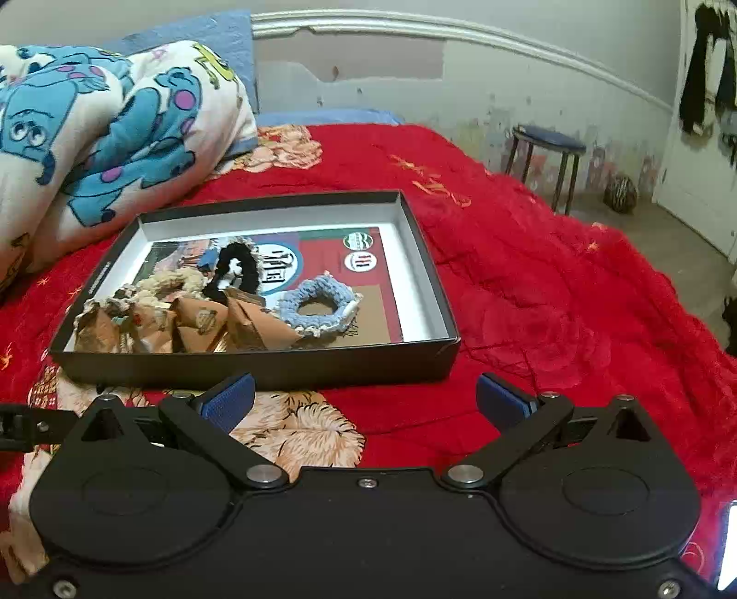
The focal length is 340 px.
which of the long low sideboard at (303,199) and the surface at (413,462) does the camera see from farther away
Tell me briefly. I don't see any long low sideboard in this image.
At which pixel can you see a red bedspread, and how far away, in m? (553,295), 0.291 meters
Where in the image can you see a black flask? This photo doesn't show any black flask.
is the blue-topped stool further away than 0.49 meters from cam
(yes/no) Yes
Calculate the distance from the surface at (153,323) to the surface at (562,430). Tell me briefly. They're about 0.245 meters apart.
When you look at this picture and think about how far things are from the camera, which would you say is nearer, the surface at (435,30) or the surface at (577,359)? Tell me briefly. The surface at (577,359) is in front.
